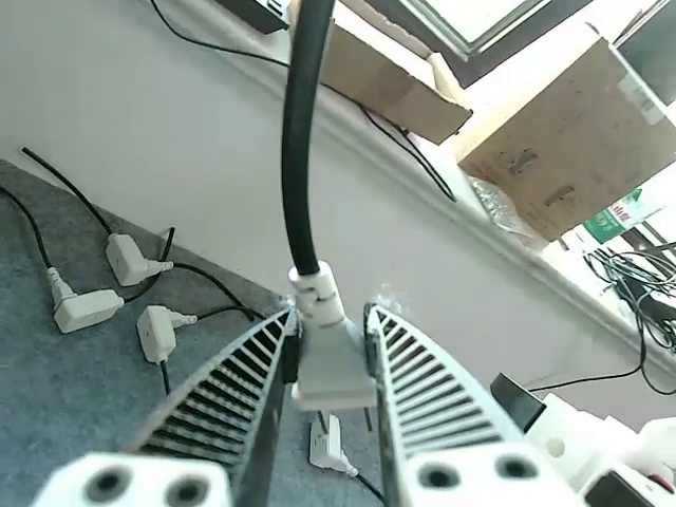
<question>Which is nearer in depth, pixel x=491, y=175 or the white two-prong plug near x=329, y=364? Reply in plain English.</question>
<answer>The white two-prong plug near x=329, y=364, by the look of it.</answer>
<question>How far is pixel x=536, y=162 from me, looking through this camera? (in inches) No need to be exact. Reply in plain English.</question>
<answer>Roughly 22 in.</answer>
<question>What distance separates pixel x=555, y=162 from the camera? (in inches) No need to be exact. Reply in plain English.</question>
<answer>21 in from the camera.</answer>
